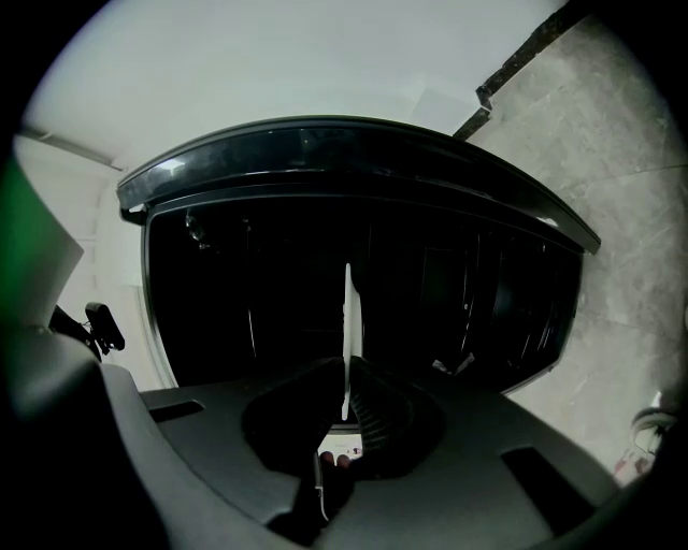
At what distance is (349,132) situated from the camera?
105 millimetres

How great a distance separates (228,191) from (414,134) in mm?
188

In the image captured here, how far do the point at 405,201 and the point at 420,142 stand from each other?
0.060 m

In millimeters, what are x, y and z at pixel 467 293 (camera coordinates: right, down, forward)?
(434, 68, 506)

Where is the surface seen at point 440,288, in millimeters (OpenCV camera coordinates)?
(314, 45, 502)

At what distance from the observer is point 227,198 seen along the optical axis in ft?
0.471

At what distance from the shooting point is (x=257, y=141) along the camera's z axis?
101 millimetres

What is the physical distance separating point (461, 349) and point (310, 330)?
0.419 m

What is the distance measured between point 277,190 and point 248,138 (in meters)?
0.055

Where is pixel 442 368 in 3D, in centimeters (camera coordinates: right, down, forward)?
(22.5, 22.1, 31.8)

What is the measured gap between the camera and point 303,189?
0.144 metres

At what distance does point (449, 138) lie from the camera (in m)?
0.103

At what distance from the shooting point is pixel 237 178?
4.84 inches

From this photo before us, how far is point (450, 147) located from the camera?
0.358 ft

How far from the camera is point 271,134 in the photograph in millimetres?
99

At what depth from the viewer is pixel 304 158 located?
118mm

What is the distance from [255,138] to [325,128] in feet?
0.189
